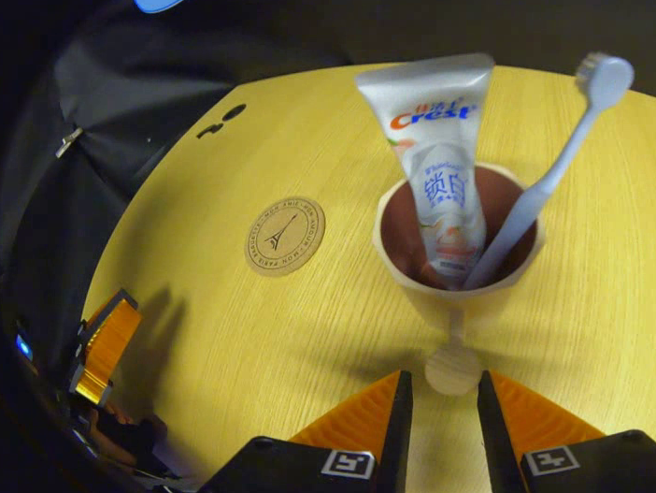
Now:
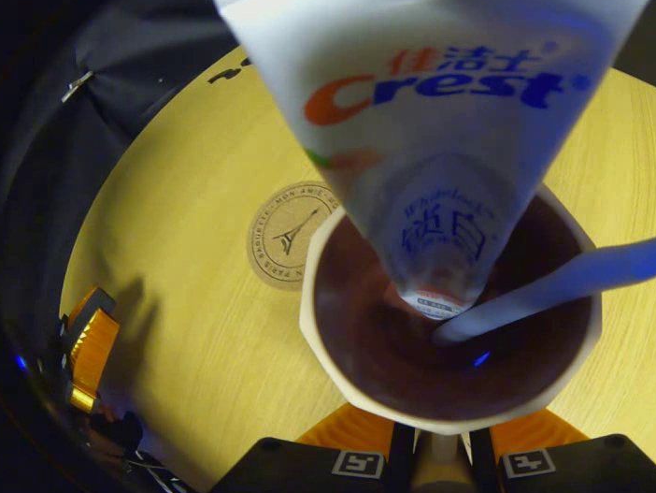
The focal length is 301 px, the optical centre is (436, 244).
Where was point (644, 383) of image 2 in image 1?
[598, 308]
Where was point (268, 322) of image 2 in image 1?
[263, 303]
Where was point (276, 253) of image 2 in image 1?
[267, 250]
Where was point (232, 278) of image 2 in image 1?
[233, 277]
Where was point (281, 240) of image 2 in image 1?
[270, 241]
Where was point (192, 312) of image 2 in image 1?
[201, 312]
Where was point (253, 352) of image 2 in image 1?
[251, 330]
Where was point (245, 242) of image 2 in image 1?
[243, 248]
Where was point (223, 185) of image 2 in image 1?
[222, 212]
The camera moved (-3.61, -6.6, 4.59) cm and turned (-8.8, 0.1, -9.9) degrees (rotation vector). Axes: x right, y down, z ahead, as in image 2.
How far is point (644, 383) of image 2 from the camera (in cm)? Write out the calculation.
Match in image 1: (598, 308)
Lens distortion: too large to triangulate
Depth ≈ 14.8 cm
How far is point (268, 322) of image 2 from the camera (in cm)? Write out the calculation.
Match in image 1: (263, 303)
Lens distortion: too large to triangulate
Depth ≈ 18.3 cm
